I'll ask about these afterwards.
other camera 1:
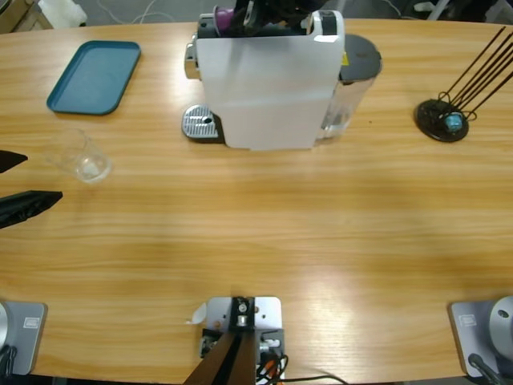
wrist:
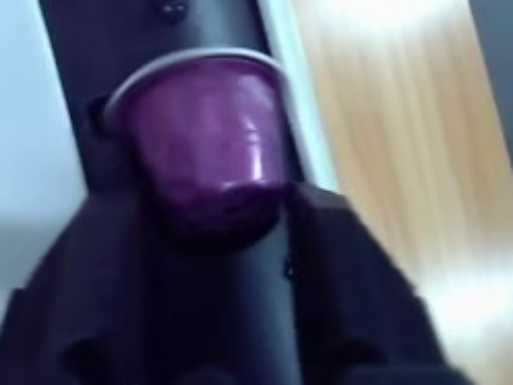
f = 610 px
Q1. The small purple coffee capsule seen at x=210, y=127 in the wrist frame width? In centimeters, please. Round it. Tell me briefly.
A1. Probably around 3 cm.

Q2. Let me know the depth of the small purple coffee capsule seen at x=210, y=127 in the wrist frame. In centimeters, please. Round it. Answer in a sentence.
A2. It's about 11 cm away.

